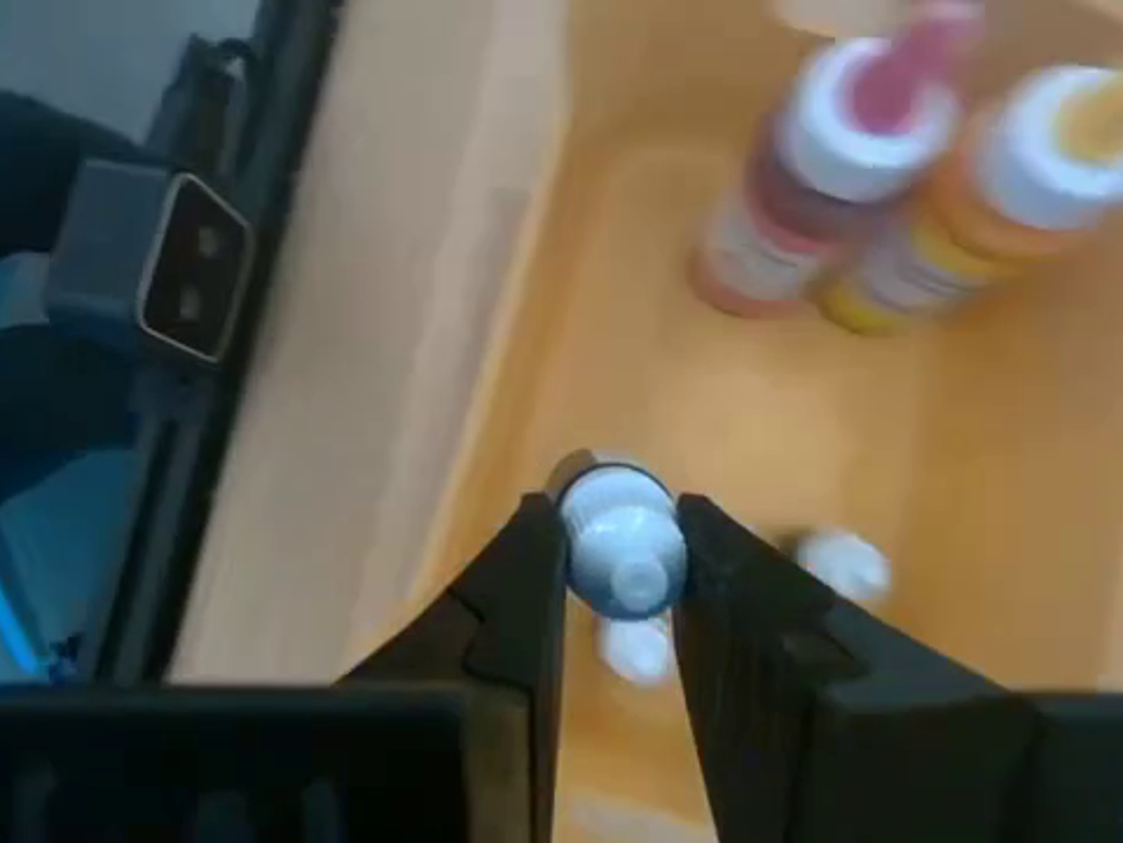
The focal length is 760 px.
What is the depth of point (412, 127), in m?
0.242
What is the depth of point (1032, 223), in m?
0.151
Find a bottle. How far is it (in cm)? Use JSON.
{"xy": [1053, 160], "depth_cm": 14.0}
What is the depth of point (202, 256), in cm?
19.7
